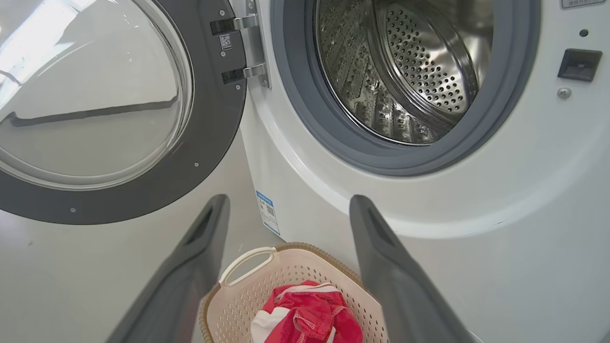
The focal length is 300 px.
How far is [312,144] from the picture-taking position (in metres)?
0.515

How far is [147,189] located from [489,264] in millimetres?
502

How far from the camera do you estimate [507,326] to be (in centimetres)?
36.0

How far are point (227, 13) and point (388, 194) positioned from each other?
0.359 m

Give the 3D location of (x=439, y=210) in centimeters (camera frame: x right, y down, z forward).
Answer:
(16.4, 4.8, 38.5)

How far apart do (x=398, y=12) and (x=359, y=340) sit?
665 millimetres

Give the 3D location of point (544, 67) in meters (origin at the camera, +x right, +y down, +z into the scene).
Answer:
(0.192, -0.084, 0.255)

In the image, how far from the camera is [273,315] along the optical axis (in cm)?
47.1

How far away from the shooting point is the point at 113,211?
0.489 metres

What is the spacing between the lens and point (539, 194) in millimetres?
284

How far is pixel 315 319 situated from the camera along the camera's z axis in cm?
40.2

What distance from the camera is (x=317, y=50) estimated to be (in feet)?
1.742

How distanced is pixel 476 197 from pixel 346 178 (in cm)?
19.1

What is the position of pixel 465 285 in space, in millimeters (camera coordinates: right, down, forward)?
(195, 138, 379)

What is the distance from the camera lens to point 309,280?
1.818 ft

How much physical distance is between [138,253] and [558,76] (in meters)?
0.905

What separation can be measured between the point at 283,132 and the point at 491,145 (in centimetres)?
33.4

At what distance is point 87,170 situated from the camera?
435 millimetres

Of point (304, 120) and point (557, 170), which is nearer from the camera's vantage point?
point (557, 170)

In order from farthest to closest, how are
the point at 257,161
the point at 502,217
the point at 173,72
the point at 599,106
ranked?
the point at 257,161 → the point at 173,72 → the point at 502,217 → the point at 599,106

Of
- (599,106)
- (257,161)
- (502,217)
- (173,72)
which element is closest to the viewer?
(599,106)

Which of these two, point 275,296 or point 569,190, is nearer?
point 569,190

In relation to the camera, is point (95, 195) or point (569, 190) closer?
point (569, 190)
